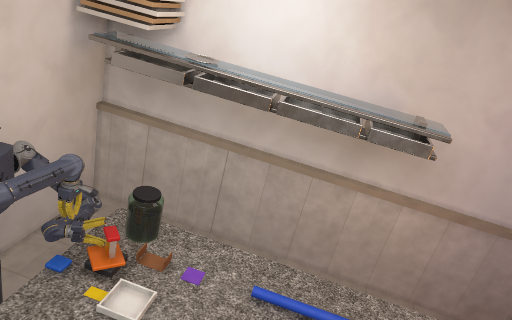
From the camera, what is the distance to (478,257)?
10.624ft

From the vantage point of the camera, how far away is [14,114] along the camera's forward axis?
8.783 ft

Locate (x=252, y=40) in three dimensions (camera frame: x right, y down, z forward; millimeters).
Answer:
(-29, -988, 3119)

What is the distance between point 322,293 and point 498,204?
6.520 ft

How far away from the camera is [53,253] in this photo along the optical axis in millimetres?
3094

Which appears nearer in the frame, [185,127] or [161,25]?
[161,25]

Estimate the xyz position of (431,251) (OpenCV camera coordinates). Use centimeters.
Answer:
(154.6, 80.6, 332.2)

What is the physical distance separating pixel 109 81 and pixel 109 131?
1.581 ft

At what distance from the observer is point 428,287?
3453mm

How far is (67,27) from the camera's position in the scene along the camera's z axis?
2.916 m

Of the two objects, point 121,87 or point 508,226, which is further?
point 121,87

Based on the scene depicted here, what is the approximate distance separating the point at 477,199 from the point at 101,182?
3545 millimetres

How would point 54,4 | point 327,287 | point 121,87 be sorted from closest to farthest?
point 327,287, point 54,4, point 121,87

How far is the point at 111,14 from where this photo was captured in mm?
2832

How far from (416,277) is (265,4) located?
2.732 meters

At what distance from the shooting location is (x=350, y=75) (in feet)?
9.940

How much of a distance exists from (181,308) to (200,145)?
1.960 metres

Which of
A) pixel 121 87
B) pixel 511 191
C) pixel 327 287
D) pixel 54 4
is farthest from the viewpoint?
pixel 121 87

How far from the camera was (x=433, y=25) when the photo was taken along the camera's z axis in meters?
2.767

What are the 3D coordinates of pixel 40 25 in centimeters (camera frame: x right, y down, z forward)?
(-151.8, -94.7, 265.8)

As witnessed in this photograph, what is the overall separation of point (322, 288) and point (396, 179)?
1.534m

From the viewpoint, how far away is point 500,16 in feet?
8.692

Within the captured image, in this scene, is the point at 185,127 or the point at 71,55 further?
the point at 185,127
